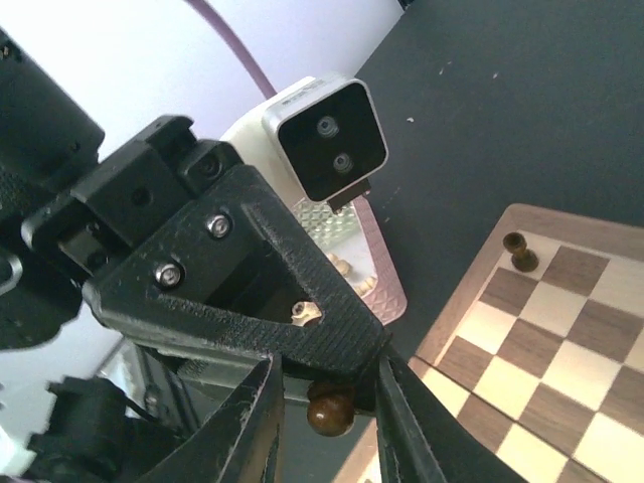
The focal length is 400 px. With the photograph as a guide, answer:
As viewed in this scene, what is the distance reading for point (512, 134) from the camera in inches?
14.91

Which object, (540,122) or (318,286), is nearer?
(318,286)

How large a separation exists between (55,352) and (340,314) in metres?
0.72

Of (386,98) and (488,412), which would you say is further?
(386,98)

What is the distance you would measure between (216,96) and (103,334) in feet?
1.47

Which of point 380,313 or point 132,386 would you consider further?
point 132,386

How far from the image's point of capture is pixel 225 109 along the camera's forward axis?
64.8 centimetres

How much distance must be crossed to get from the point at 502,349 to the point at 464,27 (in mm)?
461

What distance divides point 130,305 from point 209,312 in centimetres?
2.4

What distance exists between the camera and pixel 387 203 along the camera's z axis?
0.44 metres

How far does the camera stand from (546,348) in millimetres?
241

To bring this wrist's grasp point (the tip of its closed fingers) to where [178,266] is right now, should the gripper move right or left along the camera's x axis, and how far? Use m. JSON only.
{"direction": "left", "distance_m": 0.044}

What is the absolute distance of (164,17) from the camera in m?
0.56

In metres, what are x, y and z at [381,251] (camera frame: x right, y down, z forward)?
(0.061, 0.008, 0.379)

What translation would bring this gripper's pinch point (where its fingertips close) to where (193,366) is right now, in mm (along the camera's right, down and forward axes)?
(-45, 9, 38)

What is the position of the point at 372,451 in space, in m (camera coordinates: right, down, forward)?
(0.039, 0.148, 0.278)

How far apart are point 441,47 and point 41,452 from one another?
63.2 cm

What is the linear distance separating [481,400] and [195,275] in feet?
0.70

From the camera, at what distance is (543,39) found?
0.42m

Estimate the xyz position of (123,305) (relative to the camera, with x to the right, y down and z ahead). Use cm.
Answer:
(-5.4, 1.7, 10.8)

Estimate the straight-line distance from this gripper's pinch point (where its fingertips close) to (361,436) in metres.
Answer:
0.23

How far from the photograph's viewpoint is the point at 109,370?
639 mm

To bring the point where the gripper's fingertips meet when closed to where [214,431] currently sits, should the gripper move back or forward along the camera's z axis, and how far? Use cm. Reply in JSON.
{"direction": "back", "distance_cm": 3.5}

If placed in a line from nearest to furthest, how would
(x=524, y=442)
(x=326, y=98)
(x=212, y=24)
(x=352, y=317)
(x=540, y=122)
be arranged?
1. (x=352, y=317)
2. (x=326, y=98)
3. (x=212, y=24)
4. (x=524, y=442)
5. (x=540, y=122)

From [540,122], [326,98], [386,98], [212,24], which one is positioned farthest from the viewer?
[386,98]

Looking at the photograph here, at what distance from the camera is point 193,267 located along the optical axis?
119 millimetres

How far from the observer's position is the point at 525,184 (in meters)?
0.34
